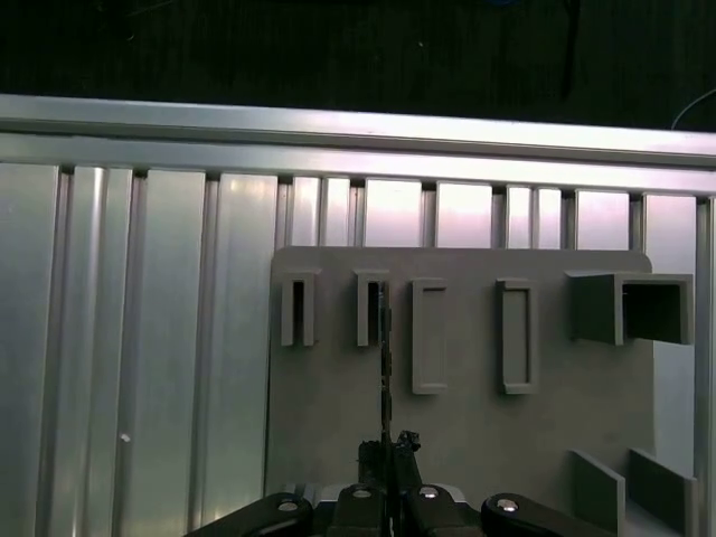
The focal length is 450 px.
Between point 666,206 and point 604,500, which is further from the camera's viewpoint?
point 666,206

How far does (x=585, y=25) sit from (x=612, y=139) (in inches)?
43.82

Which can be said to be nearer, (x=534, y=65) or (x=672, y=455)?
(x=672, y=455)

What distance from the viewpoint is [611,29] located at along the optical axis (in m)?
1.113

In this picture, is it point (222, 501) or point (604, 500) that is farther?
point (222, 501)

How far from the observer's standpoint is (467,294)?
236 millimetres

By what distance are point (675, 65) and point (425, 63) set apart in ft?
2.121

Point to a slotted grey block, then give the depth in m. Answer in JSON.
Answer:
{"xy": [365, 307], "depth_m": 0.214}

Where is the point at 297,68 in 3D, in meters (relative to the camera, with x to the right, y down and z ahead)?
(-0.143, -0.495, 1.060)

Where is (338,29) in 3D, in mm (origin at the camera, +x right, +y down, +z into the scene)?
(-44, -595, 1070)

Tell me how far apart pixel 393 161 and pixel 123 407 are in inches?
7.76

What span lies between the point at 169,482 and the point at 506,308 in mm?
200

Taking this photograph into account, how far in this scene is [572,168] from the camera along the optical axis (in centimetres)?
24.8

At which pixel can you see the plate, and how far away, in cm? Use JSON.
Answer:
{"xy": [470, 449], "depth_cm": 23.3}

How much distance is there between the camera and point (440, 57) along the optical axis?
42.51 inches

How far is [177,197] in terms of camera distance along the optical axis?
0.240 meters

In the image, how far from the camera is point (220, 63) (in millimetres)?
1054

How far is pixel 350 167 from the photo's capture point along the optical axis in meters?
0.243

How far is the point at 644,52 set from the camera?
1116 millimetres
